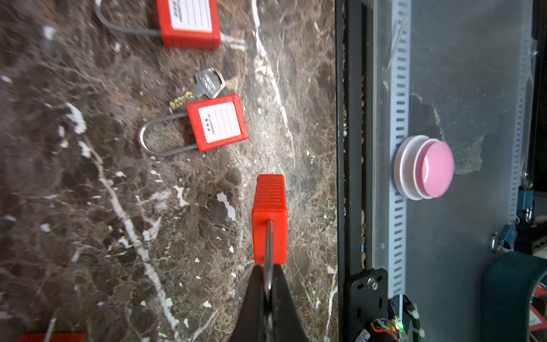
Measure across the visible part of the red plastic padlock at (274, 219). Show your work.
Real size ≈ 2.0 cm
Edge pixels: (251, 219), (288, 219)
Size in the image = 288 - 251 = 37 px
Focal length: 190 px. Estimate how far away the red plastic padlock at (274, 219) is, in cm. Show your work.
Depth = focal length × real size / size in the image = 190 × 2.0 / 37 = 10.3 cm
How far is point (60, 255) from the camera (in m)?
0.148
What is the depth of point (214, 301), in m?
0.195
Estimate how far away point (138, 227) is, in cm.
16.6
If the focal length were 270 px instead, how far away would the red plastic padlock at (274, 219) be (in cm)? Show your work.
Depth = focal length × real size / size in the image = 270 × 2.0 / 37 = 14.6 cm
